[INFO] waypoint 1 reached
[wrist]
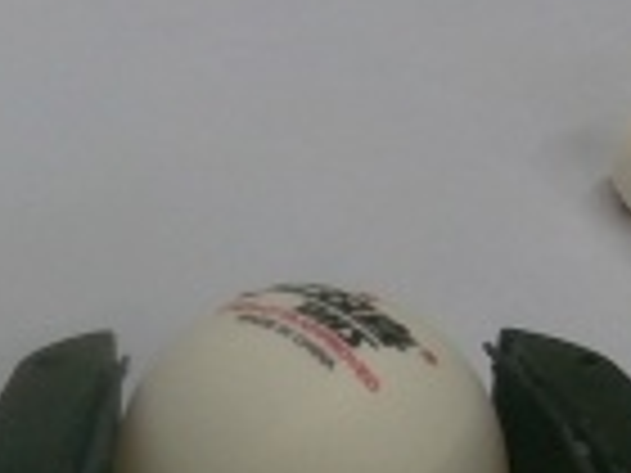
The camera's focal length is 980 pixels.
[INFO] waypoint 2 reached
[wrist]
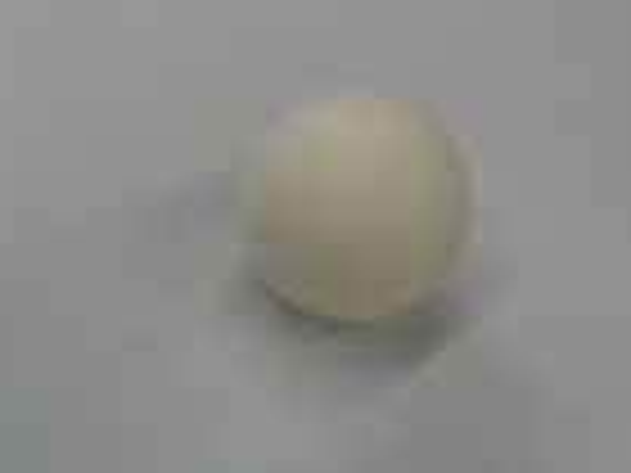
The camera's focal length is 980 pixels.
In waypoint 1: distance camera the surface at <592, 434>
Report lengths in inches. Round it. 3 in
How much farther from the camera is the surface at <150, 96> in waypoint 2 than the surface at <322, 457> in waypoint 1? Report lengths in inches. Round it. 6 in
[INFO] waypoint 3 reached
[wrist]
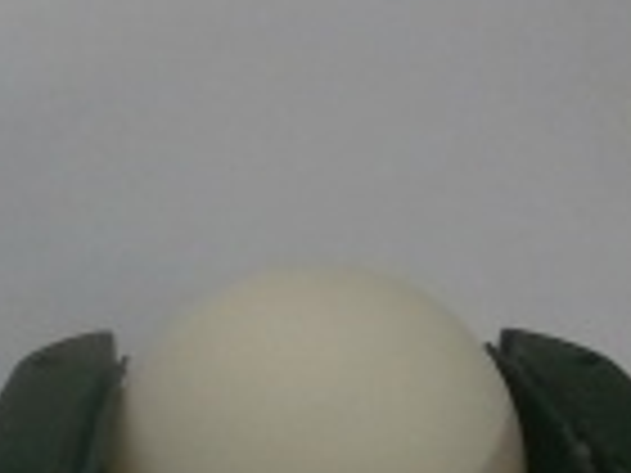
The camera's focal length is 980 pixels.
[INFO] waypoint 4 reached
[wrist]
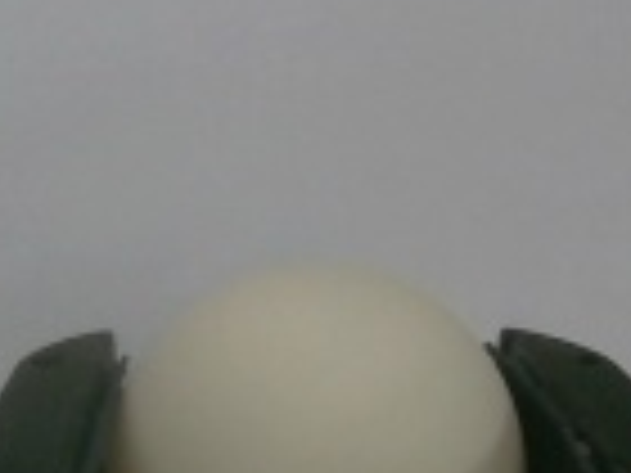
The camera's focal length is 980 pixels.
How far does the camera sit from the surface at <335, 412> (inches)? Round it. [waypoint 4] 3 in
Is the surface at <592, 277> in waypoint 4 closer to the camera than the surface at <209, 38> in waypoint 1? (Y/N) Y
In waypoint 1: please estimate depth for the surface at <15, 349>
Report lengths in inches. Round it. 9 in
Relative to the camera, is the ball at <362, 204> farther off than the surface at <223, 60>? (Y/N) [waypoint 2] N
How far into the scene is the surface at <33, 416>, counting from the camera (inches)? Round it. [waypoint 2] 6 in
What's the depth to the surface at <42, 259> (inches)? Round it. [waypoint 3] 8 in
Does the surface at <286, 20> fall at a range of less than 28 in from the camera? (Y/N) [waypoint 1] Y
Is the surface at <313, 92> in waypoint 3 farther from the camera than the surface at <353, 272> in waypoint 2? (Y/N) Y
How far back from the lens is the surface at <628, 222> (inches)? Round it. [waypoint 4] 11 in
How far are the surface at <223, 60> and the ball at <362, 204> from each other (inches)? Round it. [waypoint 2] 3 in
